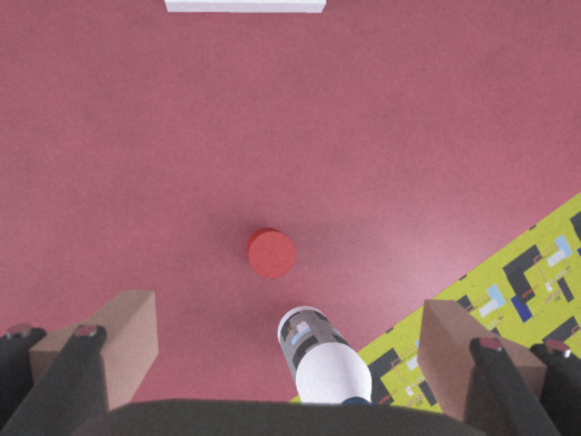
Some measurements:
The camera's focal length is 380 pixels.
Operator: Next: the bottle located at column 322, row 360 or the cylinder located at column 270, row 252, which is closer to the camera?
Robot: bottle
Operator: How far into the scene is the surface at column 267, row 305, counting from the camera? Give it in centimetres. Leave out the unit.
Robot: 42.2
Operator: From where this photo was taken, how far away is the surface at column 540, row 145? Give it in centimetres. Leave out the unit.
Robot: 47.0
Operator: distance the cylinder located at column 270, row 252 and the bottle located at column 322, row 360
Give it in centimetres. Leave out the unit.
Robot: 11.7
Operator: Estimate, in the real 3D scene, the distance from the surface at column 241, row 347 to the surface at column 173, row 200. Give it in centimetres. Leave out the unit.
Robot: 17.7
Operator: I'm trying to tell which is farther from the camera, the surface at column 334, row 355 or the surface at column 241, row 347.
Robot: surface at column 241, row 347
